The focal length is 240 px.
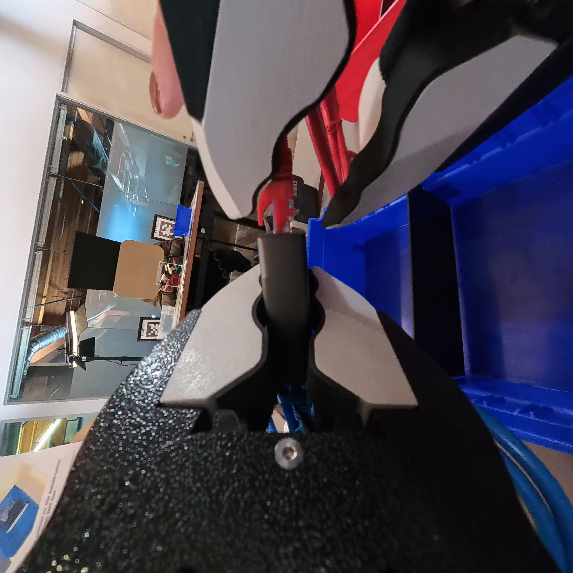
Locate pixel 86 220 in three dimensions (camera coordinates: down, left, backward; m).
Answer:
(-0.863, 2.607, -3.137)

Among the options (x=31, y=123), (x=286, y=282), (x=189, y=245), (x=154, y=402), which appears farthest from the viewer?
(x=31, y=123)

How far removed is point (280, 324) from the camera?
0.307ft

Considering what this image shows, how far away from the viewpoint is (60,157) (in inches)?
117.54

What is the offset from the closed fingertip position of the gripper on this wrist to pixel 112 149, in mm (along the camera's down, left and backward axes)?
(-1826, 2330, -3067)

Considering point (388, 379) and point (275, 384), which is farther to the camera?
point (275, 384)

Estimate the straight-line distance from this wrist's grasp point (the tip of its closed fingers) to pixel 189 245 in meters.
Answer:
1.60

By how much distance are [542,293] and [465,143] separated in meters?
0.20

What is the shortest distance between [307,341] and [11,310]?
416.1 centimetres

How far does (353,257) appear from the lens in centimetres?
37.5

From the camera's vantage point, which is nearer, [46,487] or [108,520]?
[108,520]

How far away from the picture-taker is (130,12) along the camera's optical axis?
3.21 m

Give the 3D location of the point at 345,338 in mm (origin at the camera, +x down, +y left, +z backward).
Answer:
(18, -20, -82)

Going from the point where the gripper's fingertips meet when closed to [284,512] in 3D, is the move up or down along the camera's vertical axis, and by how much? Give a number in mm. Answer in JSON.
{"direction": "down", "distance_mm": 49}

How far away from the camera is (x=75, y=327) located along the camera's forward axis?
132.6cm

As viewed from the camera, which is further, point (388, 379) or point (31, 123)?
point (31, 123)

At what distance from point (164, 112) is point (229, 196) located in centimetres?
3.4

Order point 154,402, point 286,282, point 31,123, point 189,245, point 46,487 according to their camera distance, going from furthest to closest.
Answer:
point 31,123
point 189,245
point 46,487
point 286,282
point 154,402

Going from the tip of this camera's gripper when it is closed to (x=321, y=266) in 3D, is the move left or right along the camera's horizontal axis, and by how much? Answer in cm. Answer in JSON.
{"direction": "right", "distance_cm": 5.1}

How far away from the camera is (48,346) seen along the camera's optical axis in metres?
3.37

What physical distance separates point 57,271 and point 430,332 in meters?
4.21

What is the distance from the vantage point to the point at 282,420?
0.54m

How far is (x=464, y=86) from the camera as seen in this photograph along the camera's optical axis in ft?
0.21

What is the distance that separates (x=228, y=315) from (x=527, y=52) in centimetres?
11.0

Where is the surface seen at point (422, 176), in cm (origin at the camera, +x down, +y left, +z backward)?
(-4.3, -5.3, -9.3)

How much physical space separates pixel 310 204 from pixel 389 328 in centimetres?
46.9

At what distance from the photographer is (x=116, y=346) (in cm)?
331.8
